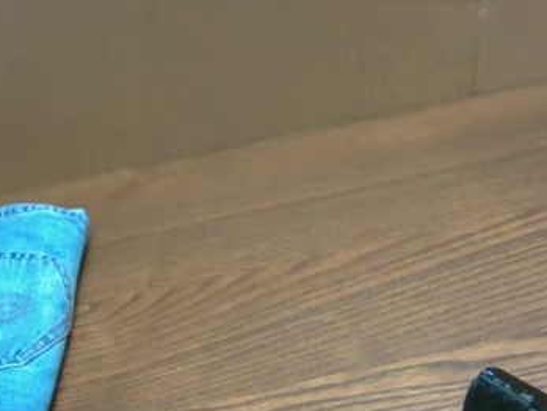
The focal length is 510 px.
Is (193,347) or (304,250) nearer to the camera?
(193,347)

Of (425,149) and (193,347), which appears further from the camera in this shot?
(425,149)

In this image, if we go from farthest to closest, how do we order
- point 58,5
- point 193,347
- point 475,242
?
point 58,5, point 475,242, point 193,347

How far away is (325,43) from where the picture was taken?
0.581 metres

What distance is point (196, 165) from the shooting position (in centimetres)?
58.5

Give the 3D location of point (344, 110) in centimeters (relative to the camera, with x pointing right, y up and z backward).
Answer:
(8.4, 11.5, -62.7)

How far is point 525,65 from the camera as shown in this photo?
0.651m

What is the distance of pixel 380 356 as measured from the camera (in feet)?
1.036

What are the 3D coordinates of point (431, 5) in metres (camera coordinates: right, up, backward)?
(0.176, 0.225, -0.588)

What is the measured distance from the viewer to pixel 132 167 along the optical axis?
602 millimetres

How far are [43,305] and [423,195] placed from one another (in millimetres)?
331

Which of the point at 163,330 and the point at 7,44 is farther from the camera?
the point at 7,44

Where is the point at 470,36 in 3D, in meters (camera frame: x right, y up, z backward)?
(0.230, 0.198, -0.617)

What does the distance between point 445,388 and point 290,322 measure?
10.4cm

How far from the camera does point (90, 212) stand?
1.699 ft

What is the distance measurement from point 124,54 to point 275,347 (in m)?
0.365

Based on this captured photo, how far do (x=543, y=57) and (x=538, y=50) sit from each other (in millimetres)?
12

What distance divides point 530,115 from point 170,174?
1.330 ft

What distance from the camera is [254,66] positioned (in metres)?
0.576

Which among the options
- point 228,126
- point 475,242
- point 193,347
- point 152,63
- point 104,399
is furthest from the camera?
point 228,126

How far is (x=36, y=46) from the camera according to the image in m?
0.513

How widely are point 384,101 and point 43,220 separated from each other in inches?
16.42

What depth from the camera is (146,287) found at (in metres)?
0.399
